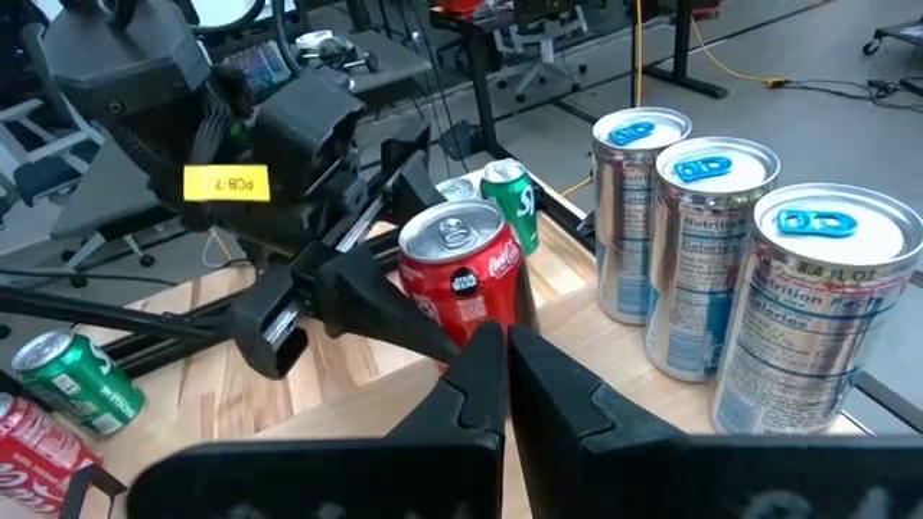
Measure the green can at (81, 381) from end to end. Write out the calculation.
True span ≈ 12.8 cm
Endpoints: (30, 342), (131, 419)
Span in the image = √((131 − 30)² + (419 − 342)²) = 127 px
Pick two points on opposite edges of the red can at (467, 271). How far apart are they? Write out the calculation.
True span ≈ 5.8 cm
Endpoints: (403, 285), (524, 259)
Span in the image = √((524 − 403)² + (285 − 259)²) = 124 px
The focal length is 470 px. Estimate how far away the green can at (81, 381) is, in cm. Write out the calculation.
Distance from the camera = focal length × true span / span in the image = 470 × 12.8 / 127 = 47.4 cm
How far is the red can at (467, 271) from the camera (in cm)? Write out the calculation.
Distance from the camera = focal length × true span / span in the image = 470 × 5.8 / 124 = 22.0 cm
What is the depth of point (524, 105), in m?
3.21
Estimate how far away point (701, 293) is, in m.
0.23
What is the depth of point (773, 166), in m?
0.21
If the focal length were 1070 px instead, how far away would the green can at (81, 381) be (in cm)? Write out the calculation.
Distance from the camera = focal length × true span / span in the image = 1070 × 12.8 / 127 = 107.8 cm
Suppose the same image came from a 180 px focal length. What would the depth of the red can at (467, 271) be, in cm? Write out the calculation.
Distance from the camera = focal length × true span / span in the image = 180 × 5.8 / 124 = 8.4 cm
